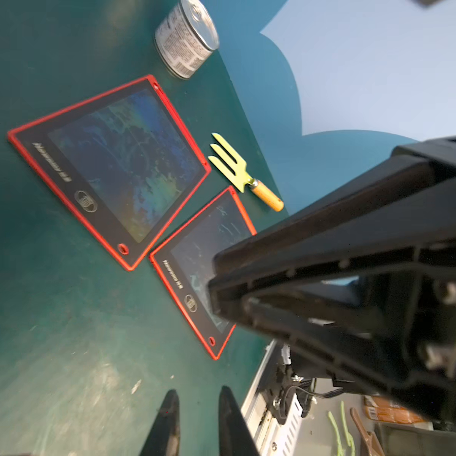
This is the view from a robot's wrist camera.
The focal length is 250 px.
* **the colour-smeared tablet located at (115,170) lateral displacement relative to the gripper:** Left by 86 millimetres.
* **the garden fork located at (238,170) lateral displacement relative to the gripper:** Right by 67 millimetres.
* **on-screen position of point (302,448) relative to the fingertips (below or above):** Below.
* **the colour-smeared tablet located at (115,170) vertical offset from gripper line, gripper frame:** Up by 37 millimetres.
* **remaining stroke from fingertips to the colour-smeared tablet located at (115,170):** 205 millimetres.
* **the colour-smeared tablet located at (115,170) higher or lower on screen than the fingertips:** Higher.
